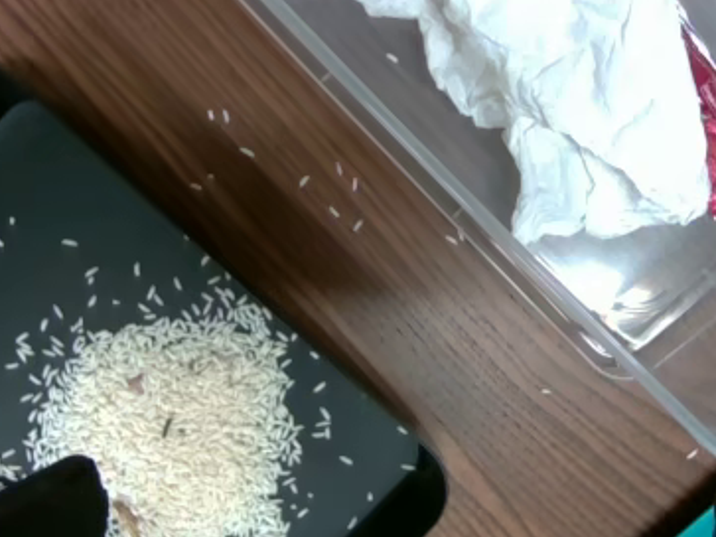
<question>Compute the depth of the spot at (4, 417) in camera coordinates. (in centimetres) Number only.</question>
<answer>31.5</answer>
<question>Measure how far the spot at (18, 192) and the spot at (4, 417) are from each other. (in centimetres) Number only.</question>
<answer>10.6</answer>
<question>Please determine how far apart the spot at (56, 368) and the spot at (30, 208) are. (in centimetres) Number only.</question>
<answer>7.4</answer>
<question>How far does the spot at (89, 393) lie from the point of view of this shot? (in centimetres) Number only.</question>
<answer>31.1</answer>
<question>Determine the distance from the spot at (6, 257) to the spot at (89, 393). (in centimetres) Number only.</question>
<answer>7.2</answer>
<question>Given 69 cm, is the spot at (24, 113) nearer the camera than that? Return a boolean.</question>
<answer>True</answer>
<question>Please report the distance between the lens and the spot at (6, 257). (in centimetres) Number only.</question>
<answer>30.5</answer>
<question>Give the depth of the spot at (30, 208) relative to the camera. (in centimetres) Number only.</question>
<answer>30.2</answer>
